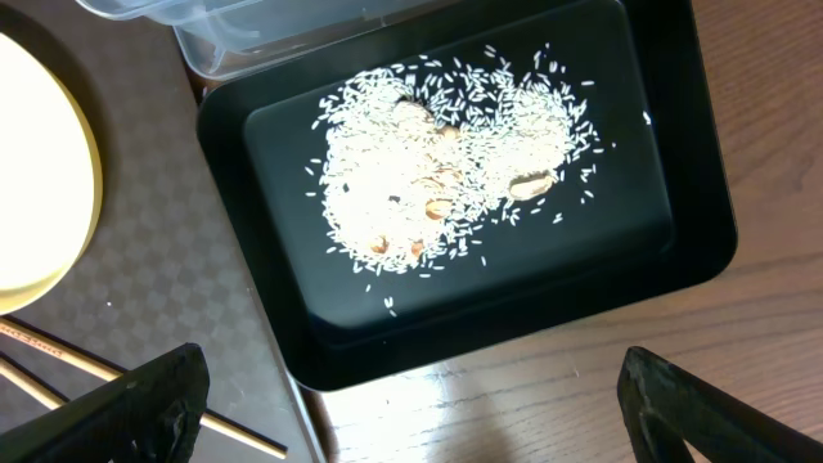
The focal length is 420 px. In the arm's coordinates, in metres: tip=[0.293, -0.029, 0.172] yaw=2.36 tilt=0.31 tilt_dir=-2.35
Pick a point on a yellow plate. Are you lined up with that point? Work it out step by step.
Yellow plate: at (49, 156)
Where the gripper would land: (408, 251)
Gap right in the image ≈ -0.232 m
Gap up in the image ≈ 0.060 m
Image right, in the arm's axes = (cos(yaw), sin(yaw)) = (cos(2.36), sin(2.36)) = (-0.710, 0.704)
Image up, in the arm's axes = (-sin(yaw), cos(yaw)) = (-0.704, -0.710)
Move = gap right × image right + gap up × image up = -0.232 × (-0.710, 0.704) + 0.060 × (-0.704, -0.710) = (0.122, -0.206) m
Goal = tip + move = (0.293, -0.029) + (0.122, -0.206) = (0.415, -0.235) m
Distance to move = √(0.122² + (-0.206)²) = 0.239 m
Lined up (within 0.02 m)? 0.239 ≥ 0.02, so no
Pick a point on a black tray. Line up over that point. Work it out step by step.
Black tray: at (638, 245)
Where the gripper would land: (408, 251)
Gap right in the image ≈ 0.151 m
Gap up in the image ≈ 0.005 m
Image right, in the arm's axes = (cos(yaw), sin(yaw)) = (cos(2.36), sin(2.36)) = (-0.710, 0.704)
Image up, in the arm's axes = (-sin(yaw), cos(yaw)) = (-0.704, -0.710)
Move = gap right × image right + gap up × image up = 0.151 × (-0.710, 0.704) + 0.005 × (-0.704, -0.710) = (-0.111, 0.103) m
Goal = tip + move = (0.293, -0.029) + (-0.111, 0.103) = (0.182, 0.074) m
Distance to move = √((-0.111)² + 0.103²) = 0.151 m
Lined up before the move (within 0.02 m)? 0.151 ≥ 0.02, so no
